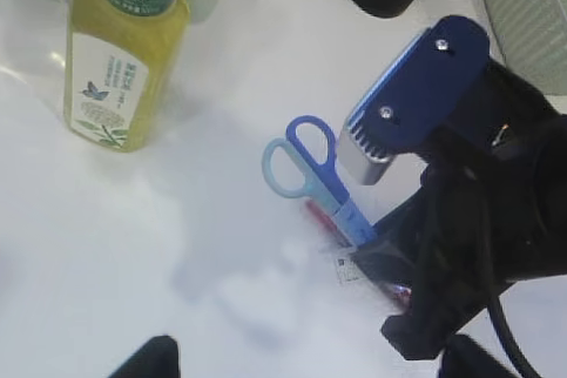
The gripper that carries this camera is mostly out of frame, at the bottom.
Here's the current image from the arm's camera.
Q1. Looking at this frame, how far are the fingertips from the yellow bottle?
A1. Around 25.0 centimetres, I'd say.

